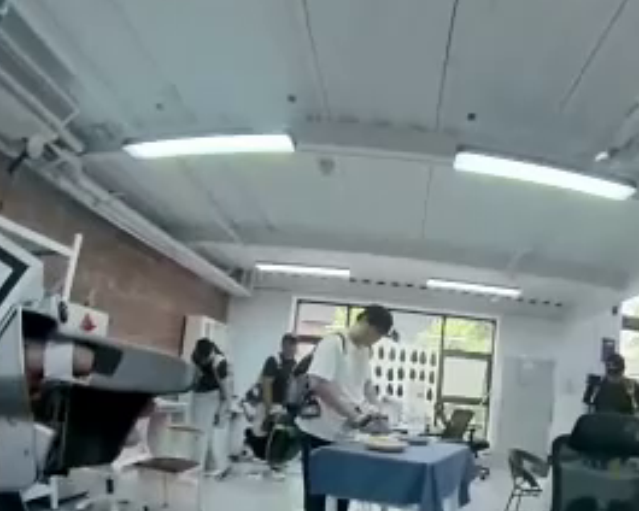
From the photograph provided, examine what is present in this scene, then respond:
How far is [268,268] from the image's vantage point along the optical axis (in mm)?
5278

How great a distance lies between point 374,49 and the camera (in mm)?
2106

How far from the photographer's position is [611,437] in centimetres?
97.0

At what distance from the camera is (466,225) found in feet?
12.07

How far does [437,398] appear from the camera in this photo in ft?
15.04

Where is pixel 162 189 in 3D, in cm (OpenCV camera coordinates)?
(-165.8, -73.6, 419.6)

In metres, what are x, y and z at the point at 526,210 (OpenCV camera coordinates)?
(1.848, -0.516, 3.118)

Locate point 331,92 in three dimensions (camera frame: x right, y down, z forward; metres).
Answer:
(0.035, -1.060, 2.517)

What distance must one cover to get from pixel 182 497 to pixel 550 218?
4.30m

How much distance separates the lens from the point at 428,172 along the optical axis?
3039 mm

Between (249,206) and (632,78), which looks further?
(249,206)

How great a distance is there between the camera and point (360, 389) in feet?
6.92

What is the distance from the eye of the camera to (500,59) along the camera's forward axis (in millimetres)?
1868

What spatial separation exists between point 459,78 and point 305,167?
63.46 inches

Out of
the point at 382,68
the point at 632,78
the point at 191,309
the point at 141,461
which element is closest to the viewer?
the point at 632,78

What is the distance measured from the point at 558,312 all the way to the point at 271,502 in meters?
4.67

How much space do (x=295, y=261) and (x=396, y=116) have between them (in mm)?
3167

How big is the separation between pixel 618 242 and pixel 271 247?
13.136 ft

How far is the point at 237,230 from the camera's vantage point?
16.224 feet

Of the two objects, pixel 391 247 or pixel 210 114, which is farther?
pixel 391 247

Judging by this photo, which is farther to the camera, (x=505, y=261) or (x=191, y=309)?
(x=191, y=309)

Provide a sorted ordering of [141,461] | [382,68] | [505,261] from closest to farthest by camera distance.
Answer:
[382,68], [141,461], [505,261]

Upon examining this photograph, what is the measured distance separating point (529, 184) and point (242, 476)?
4.23m
